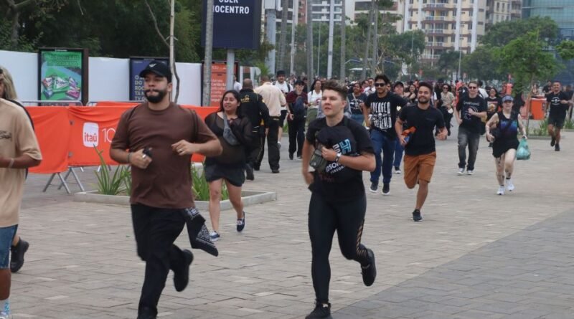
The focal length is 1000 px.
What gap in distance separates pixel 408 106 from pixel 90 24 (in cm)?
2662

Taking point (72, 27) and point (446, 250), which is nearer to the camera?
point (446, 250)

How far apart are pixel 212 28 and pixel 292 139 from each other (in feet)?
16.3

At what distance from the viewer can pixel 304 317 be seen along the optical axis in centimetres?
702

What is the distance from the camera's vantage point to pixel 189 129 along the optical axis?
6516mm

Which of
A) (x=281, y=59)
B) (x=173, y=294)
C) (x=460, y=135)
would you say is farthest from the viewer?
(x=281, y=59)

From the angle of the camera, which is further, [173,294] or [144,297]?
[173,294]

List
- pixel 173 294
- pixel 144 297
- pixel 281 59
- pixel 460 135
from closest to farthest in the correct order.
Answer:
pixel 144 297
pixel 173 294
pixel 460 135
pixel 281 59

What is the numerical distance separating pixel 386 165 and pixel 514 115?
2.23 m

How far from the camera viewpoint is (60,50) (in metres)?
22.2

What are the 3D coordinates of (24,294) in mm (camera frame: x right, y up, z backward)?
(-1998, -1025, -7559)

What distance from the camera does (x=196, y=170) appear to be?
46.5 feet

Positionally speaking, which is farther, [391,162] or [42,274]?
[391,162]

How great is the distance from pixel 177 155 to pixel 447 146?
69.0 feet

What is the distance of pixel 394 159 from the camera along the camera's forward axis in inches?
736

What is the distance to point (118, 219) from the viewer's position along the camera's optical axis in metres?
11.8

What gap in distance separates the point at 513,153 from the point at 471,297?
313 inches

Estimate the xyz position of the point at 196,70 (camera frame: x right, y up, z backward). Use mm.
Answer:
(-2443, 2414, -27000)

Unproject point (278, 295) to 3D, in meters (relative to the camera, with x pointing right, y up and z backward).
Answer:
(-0.07, -1.06, -7.73)

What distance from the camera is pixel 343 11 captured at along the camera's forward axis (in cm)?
4816

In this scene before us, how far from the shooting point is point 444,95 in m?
29.7

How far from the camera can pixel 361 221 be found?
23.4 feet

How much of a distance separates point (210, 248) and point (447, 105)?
23.1m
